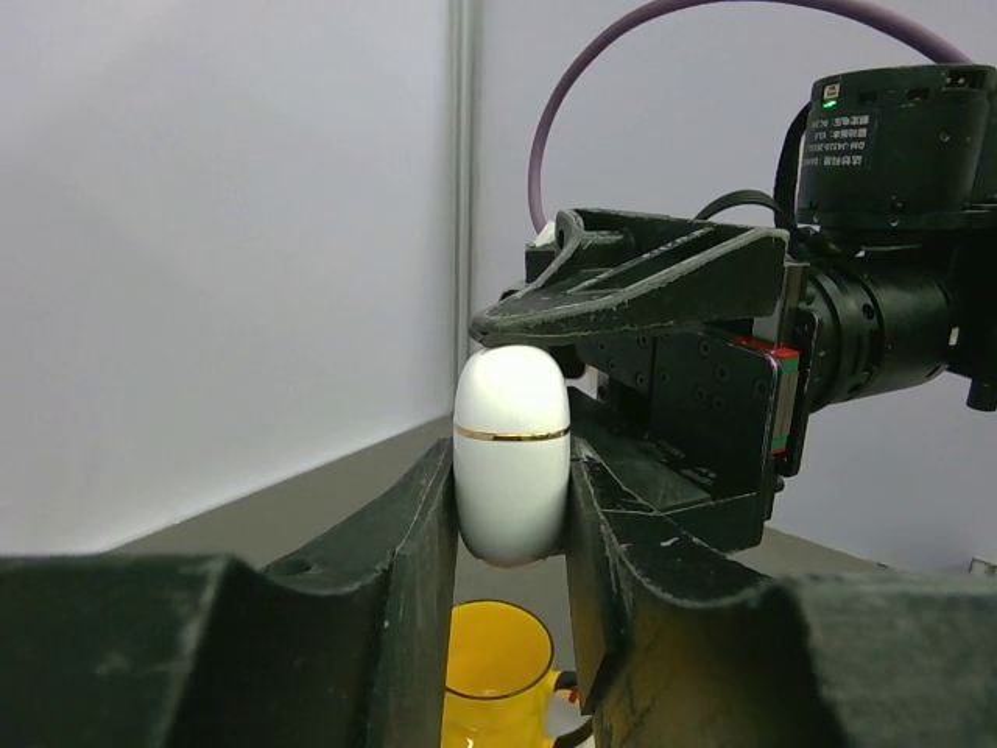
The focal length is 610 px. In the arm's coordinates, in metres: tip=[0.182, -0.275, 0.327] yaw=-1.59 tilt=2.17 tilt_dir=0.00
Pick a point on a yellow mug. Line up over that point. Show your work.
Yellow mug: pixel (503, 678)
Going straight down, the gripper lands at: (510, 453)
Offset right in the picture: about 0.000 m
Offset up in the picture: about 0.222 m (measured parallel to the ground, though from here the point appears below the landing spot)
Picture right, in the arm's axes = (cos(yaw), sin(yaw)) = (cos(-1.59), sin(-1.59)) = (-0.019, -1.000)
Picture up, in the arm's axes = (-sin(yaw), cos(yaw)) = (1.000, -0.019)
Move = offset right * picture right + offset up * picture up = 0.000 * (-0.019, -1.000) + 0.222 * (1.000, -0.019) = (0.222, -0.004) m
New position = tip + move = (0.182, -0.275) + (0.222, -0.004) = (0.404, -0.279) m
Distance to move = sqrt(0.222^2 + (-0.004)^2) = 0.222 m
Lined up already (within 0.02 m)? 0.222 >= 0.02, so no
